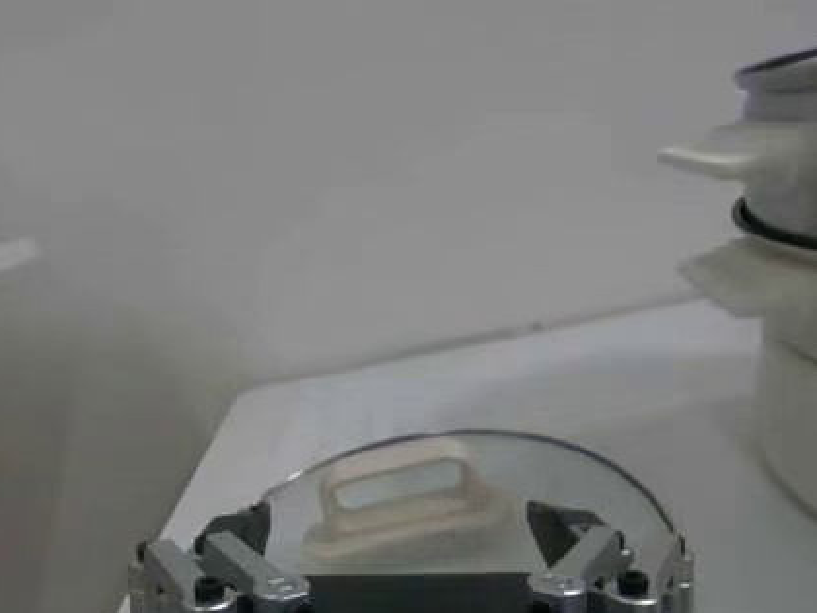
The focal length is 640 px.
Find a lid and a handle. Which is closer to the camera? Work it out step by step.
Lid: at (425, 503), depth ~ 34.3 cm
Handle: at (771, 154), depth ~ 25.2 cm
Depths: 25.2 < 34.3
Closer to the camera: handle
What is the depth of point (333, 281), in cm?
65.2
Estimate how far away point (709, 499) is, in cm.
35.9
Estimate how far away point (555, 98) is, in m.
0.59
